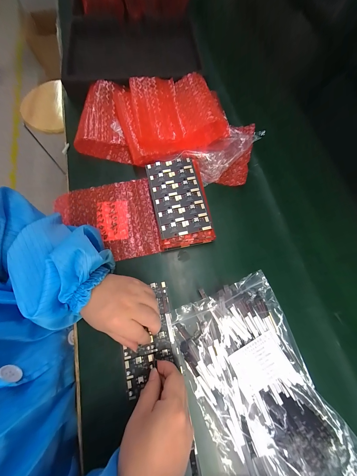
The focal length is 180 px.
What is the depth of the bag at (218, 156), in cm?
34.1
